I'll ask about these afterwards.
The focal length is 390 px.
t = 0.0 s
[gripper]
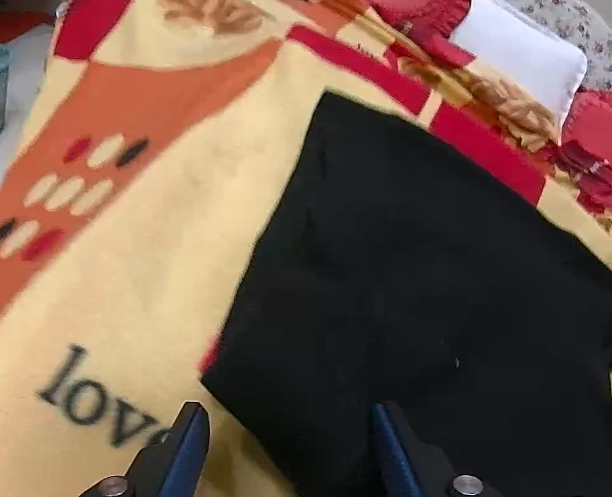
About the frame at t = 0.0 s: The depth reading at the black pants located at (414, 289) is 21cm.
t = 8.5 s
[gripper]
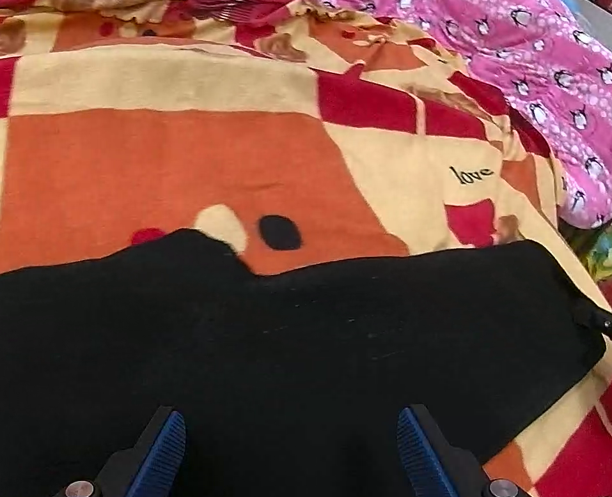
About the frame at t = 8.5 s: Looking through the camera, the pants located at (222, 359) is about 14cm away.
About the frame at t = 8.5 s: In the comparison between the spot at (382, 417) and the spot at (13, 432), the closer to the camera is the spot at (13, 432).
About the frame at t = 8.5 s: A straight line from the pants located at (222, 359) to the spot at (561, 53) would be 99cm long.
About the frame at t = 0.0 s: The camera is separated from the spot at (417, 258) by 22cm.
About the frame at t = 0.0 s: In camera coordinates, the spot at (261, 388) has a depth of 15cm.
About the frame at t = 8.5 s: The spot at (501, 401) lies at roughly 19cm from the camera.
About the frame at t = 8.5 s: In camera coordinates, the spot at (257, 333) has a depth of 15cm.
